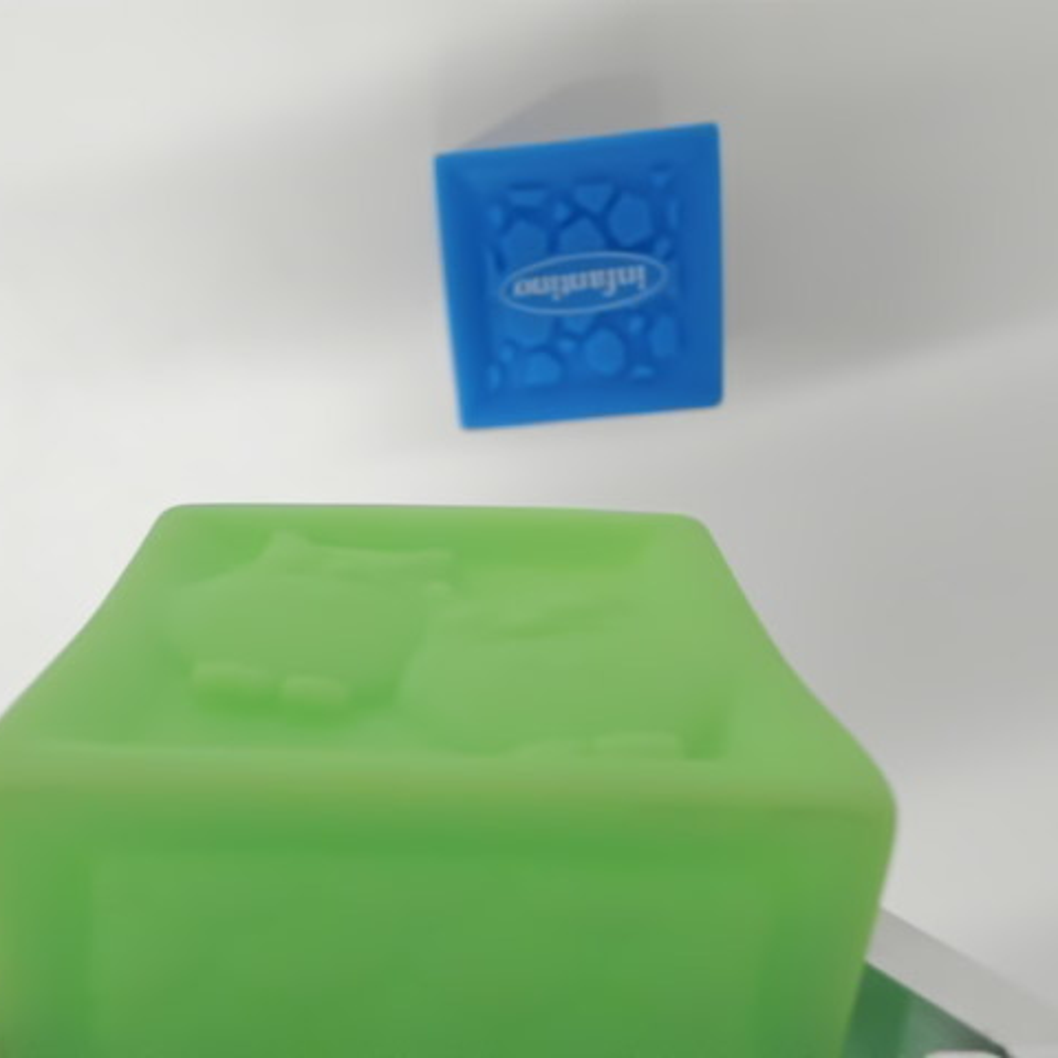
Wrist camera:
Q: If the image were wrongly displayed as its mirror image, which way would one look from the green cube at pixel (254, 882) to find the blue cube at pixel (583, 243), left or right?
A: left
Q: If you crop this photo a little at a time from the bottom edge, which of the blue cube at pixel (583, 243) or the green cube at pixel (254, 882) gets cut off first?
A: the green cube
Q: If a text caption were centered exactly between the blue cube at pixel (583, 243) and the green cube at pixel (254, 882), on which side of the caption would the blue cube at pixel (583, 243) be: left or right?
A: right
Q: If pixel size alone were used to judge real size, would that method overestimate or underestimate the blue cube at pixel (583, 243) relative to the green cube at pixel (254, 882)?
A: underestimate
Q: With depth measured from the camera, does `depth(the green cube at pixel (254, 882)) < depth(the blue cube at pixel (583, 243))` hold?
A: yes
